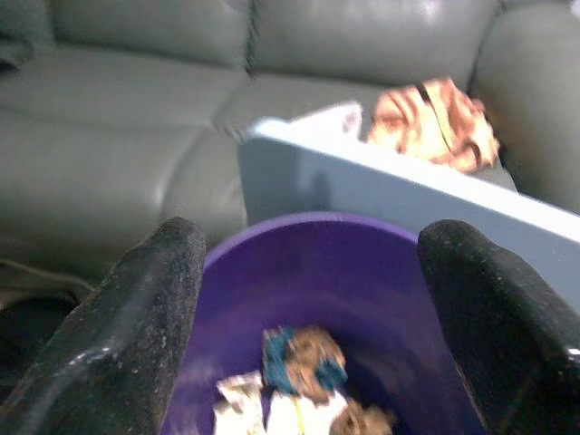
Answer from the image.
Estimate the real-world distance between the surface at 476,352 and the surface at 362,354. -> 42 cm.
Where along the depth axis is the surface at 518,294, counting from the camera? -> 6 cm.
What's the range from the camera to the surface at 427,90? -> 77 cm.
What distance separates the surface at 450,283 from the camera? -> 9 cm.
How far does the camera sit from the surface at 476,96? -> 80 cm.
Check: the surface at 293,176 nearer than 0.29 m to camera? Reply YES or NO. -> NO.
